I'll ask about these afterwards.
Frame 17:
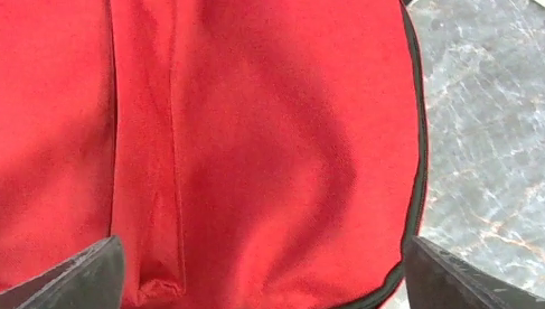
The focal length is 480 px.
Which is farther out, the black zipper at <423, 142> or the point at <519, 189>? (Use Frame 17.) The more distant is the point at <519, 189>.
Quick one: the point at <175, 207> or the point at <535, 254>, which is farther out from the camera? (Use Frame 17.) That's the point at <535, 254>.
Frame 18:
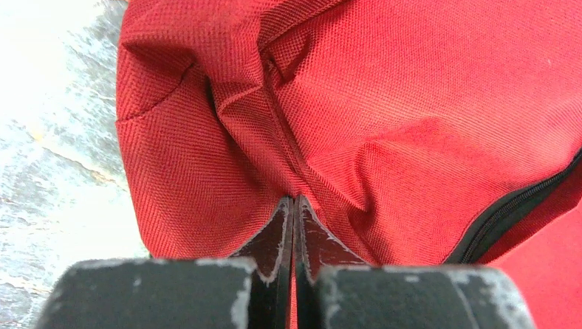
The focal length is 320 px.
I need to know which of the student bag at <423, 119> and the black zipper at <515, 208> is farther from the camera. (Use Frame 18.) I'd go with the black zipper.
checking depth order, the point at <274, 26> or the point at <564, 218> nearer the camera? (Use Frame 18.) The point at <274, 26> is closer.
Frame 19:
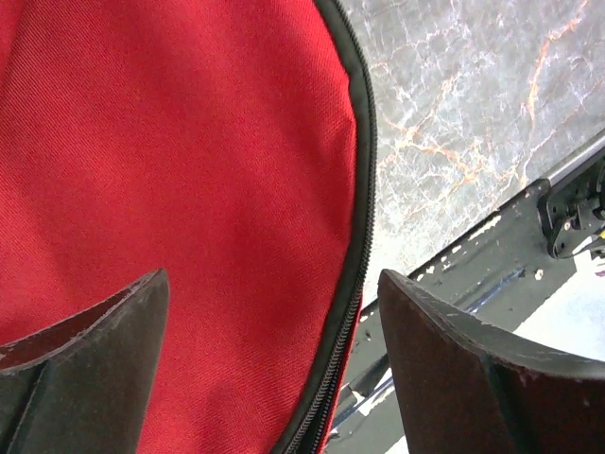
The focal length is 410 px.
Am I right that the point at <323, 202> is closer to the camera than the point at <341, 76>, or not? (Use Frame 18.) nope
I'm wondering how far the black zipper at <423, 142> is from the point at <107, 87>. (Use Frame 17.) Looks like 7.7 inches.
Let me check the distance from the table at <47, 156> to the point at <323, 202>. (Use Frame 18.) I'd say 4.8 inches.
